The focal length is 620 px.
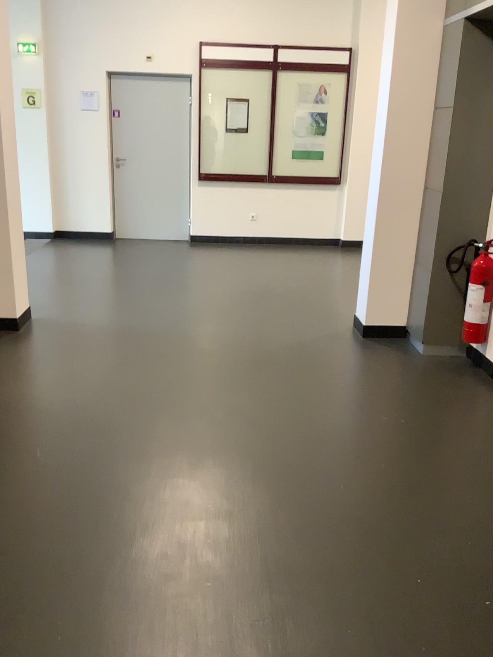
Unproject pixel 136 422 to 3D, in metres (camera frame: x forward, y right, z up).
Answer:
(3.09, -0.55, -0.47)

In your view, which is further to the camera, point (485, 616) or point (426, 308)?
point (426, 308)

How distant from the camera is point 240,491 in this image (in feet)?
8.36

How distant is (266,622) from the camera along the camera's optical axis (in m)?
1.88

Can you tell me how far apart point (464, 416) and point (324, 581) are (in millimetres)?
1604

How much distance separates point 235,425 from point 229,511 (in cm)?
74

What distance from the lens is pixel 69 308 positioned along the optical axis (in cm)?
484

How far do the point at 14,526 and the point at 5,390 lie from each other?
128 cm

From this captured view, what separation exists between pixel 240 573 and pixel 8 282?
301 centimetres

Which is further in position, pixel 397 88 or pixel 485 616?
pixel 397 88

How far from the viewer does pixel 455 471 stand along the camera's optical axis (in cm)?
278

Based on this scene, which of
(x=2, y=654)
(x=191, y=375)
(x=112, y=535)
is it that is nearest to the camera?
(x=2, y=654)

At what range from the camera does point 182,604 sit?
193 cm

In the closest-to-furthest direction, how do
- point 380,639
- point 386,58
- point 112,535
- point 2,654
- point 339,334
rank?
point 2,654
point 380,639
point 112,535
point 386,58
point 339,334

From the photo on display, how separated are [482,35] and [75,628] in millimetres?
3745

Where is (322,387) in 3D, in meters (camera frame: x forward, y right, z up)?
(3.63, 0.44, -0.34)

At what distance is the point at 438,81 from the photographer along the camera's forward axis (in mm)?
3974

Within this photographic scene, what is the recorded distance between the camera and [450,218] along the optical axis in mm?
4033

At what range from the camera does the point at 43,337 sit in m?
4.23

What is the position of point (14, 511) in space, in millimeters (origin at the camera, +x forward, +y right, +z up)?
(2350, -885, -700)

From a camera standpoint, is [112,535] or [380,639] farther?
[112,535]

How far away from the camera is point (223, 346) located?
419cm

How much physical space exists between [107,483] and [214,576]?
708 millimetres
